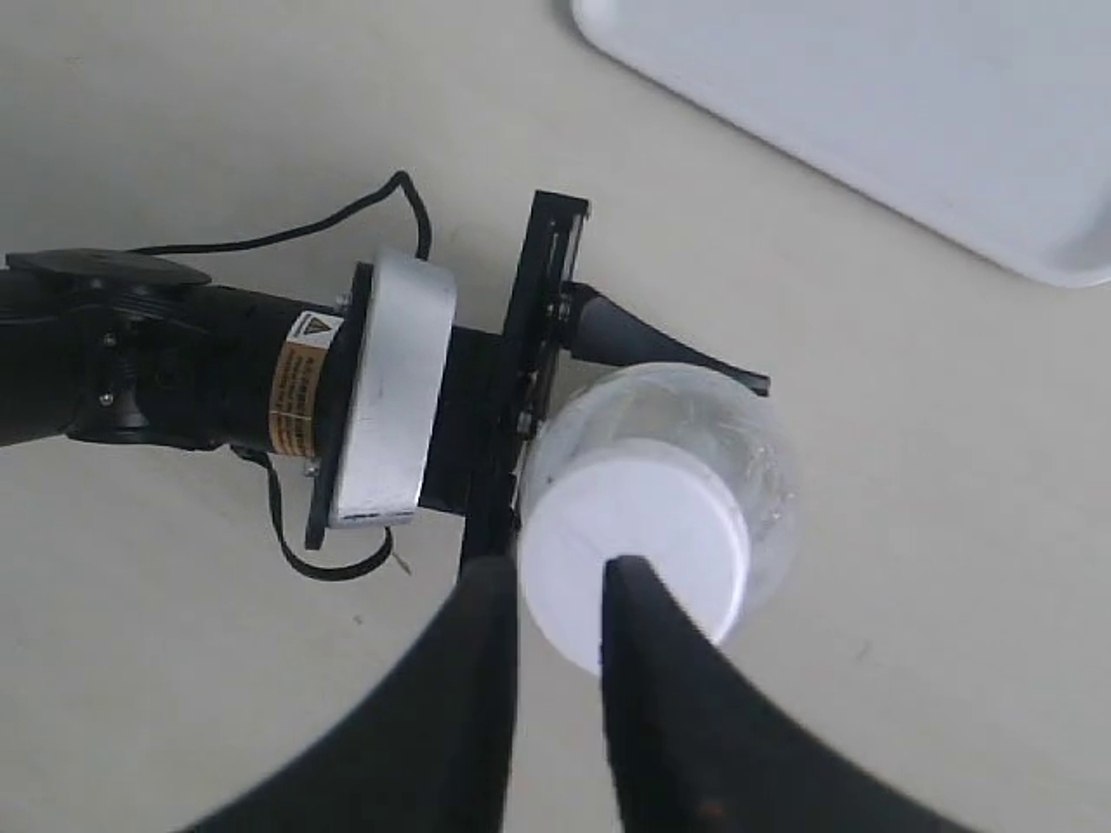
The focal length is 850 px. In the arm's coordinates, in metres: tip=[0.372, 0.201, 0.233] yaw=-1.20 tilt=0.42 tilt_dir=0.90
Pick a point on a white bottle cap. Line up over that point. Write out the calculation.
White bottle cap: pixel (646, 498)
Where the gripper would land: (600, 572)
Error right in the picture: about 0.007 m
Error up in the picture: about 0.013 m
Picture right, in the arm's axes = (cos(yaw), sin(yaw)) = (cos(-1.20), sin(-1.20)) = (0.362, -0.932)
Picture up, in the arm's axes = (-sin(yaw), cos(yaw)) = (0.932, 0.362)
Move = error right * picture right + error up * picture up = 0.007 * (0.362, -0.932) + 0.013 * (0.932, 0.362) = (0.015, -0.002) m
Target = tip + move = (0.372, 0.201) + (0.015, -0.002) = (0.387, 0.199) m
Length of the move = sqrt(0.015^2 + (-0.002)^2) = 0.015 m
Lined up to begin with (within 0.02 m)? 0.015 < 0.02, so yes
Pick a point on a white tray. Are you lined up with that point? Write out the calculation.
White tray: pixel (962, 111)
Where the gripper would land: (600, 572)
Error right in the picture: about 0.113 m
Error up in the picture: about 0.151 m
Picture right, in the arm's axes = (cos(yaw), sin(yaw)) = (cos(-1.20), sin(-1.20)) = (0.362, -0.932)
Picture up, in the arm's axes = (-sin(yaw), cos(yaw)) = (0.932, 0.362)
Move = error right * picture right + error up * picture up = 0.113 * (0.362, -0.932) + 0.151 * (0.932, 0.362) = (0.182, -0.051) m
Target = tip + move = (0.372, 0.201) + (0.182, -0.051) = (0.554, 0.150) m
Length of the move = sqrt(0.182^2 + (-0.051)^2) = 0.189 m
Lined up (within 0.02 m)? 0.189 >= 0.02, so no
